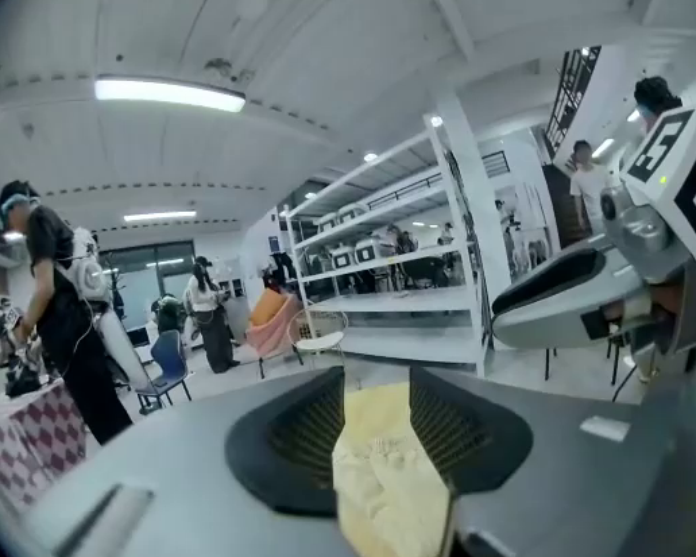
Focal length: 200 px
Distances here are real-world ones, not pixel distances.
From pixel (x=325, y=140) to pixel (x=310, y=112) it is 0.427 metres.
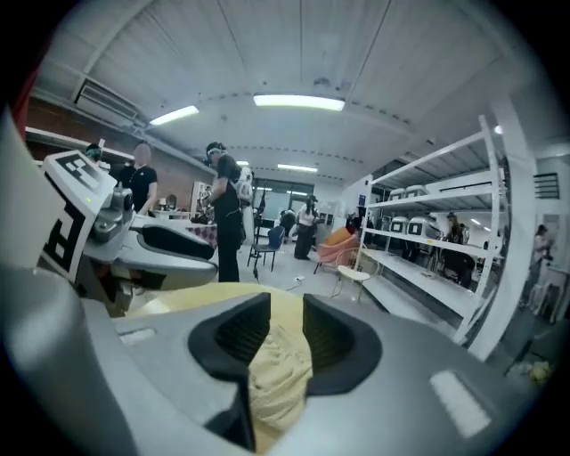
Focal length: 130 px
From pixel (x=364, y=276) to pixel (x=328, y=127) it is 2.713 metres.
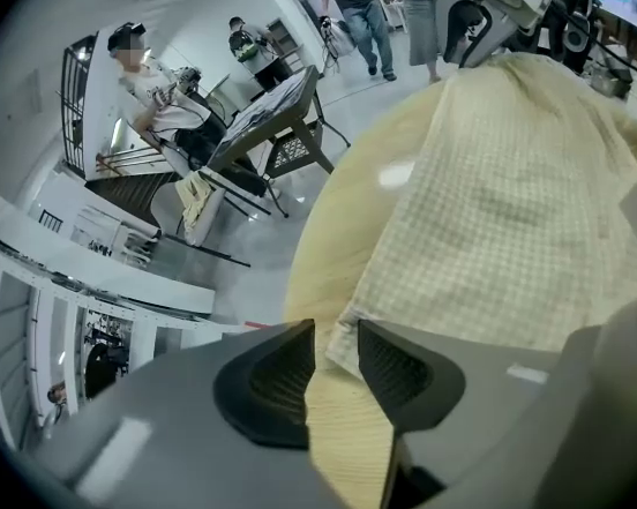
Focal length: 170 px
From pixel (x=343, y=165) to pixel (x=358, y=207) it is 0.065 metres.
